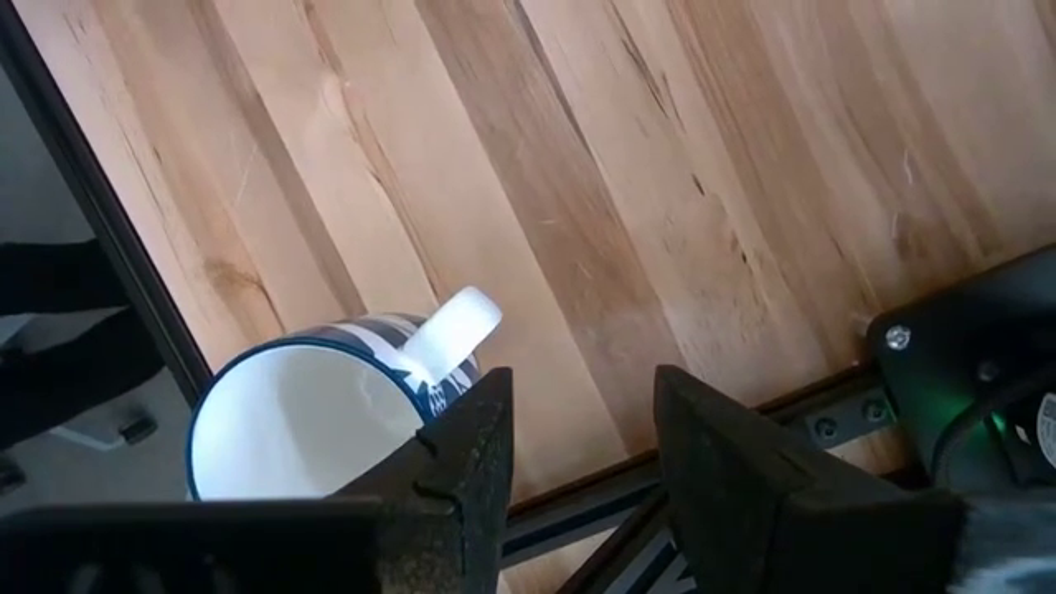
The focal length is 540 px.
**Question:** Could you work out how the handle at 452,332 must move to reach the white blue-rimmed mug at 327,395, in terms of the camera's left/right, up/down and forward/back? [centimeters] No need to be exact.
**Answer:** left: 7, down: 3, forward: 7

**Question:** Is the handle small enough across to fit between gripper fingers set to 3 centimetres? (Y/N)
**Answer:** Y

